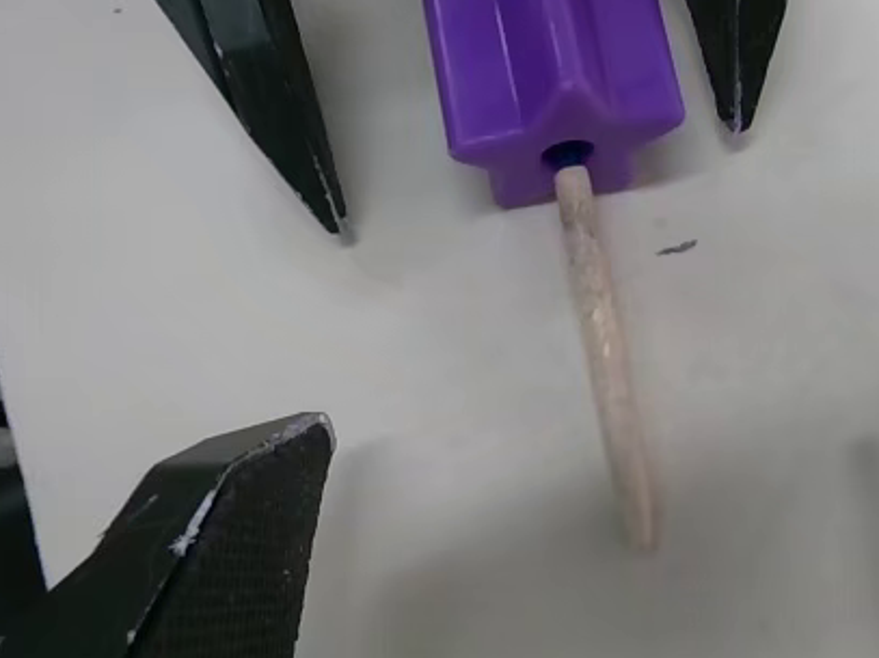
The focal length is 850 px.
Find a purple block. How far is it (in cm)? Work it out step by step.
Location: (549, 33)
Edge pixels: (437, 70), (663, 31)
Span in the image = √((663 - 437)² + (70 - 31)²) = 229 px
Actual span ≈ 3.1 cm
Distance from the camera = focal length × actual span / span in the image = 850 × 3.1 / 229 = 11.5 cm
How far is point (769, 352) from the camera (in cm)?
12.1
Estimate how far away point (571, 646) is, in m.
0.113
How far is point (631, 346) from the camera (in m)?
0.122
